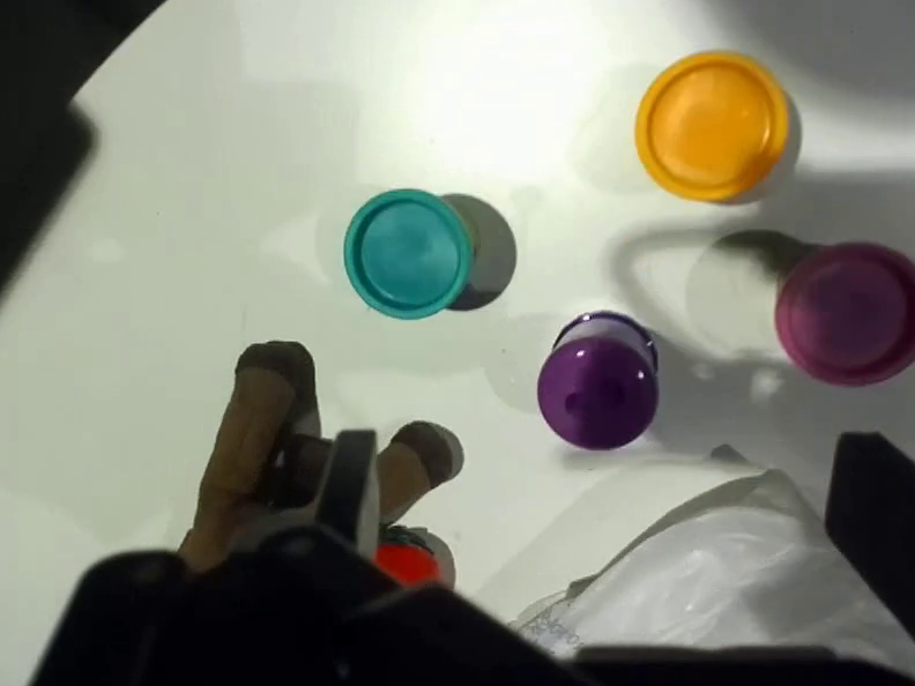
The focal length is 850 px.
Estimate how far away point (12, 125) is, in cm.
42.2
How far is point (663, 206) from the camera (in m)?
0.35
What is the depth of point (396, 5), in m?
0.36
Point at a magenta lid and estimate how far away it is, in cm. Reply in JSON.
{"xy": [856, 303], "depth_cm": 29.8}
